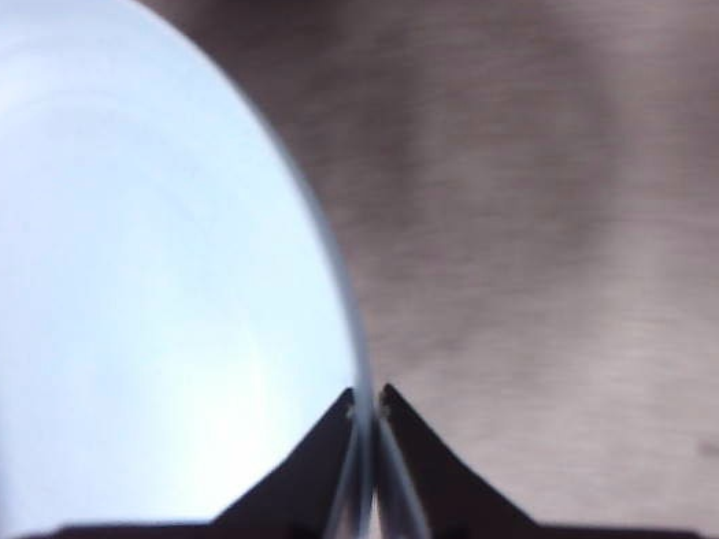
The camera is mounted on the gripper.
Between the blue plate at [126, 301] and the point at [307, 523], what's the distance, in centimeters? Around 12 cm, point to point.
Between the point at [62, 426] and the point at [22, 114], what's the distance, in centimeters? Around 9 cm, point to point.
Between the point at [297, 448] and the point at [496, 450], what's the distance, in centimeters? Around 14 cm, point to point.
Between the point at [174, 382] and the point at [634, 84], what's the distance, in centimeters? Around 16 cm, point to point.
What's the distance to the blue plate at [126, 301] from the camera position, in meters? Around 0.18 m.
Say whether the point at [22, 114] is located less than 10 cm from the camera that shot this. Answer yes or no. no
